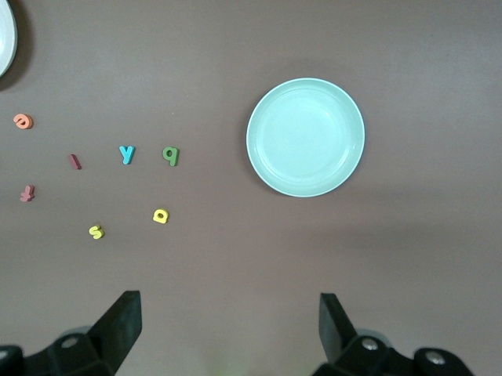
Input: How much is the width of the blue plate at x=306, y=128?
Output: 197mm wide.
